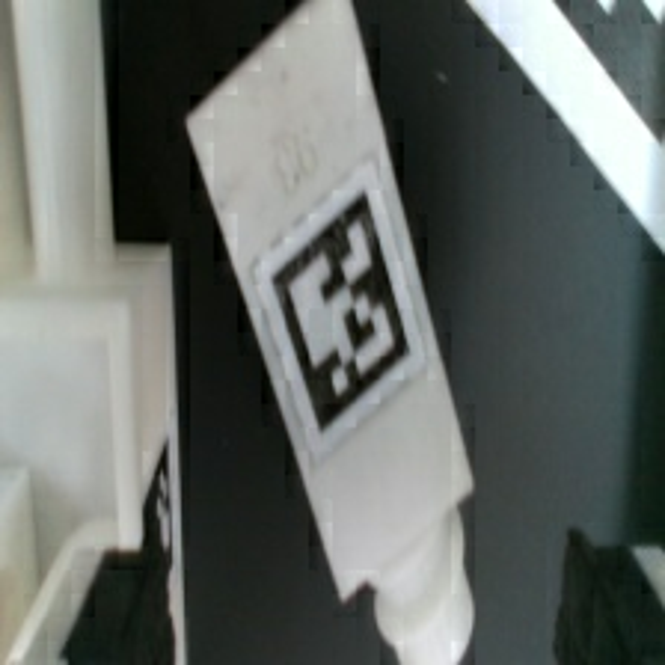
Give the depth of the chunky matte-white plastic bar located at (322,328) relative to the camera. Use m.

0.087 metres

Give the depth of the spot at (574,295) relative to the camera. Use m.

0.123 metres

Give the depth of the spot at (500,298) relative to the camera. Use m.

0.122 metres

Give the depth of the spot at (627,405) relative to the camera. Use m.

0.130 metres

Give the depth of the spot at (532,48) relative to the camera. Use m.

0.112 metres

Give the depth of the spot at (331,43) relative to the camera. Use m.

0.080 metres

